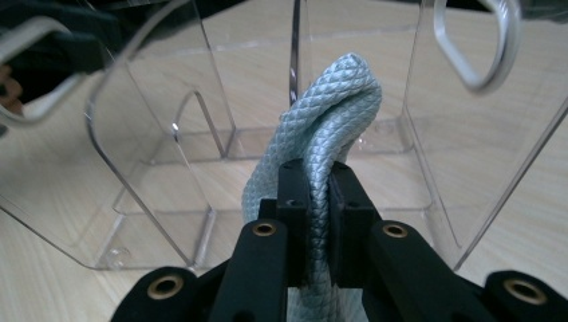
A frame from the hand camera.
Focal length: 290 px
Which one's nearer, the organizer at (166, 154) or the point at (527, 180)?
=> point at (527, 180)
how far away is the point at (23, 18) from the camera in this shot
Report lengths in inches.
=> 8.2
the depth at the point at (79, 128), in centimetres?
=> 34.0
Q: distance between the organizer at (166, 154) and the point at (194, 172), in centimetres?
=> 4.4
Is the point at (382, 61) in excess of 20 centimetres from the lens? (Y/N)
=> Y.
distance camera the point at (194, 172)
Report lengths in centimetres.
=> 26.0
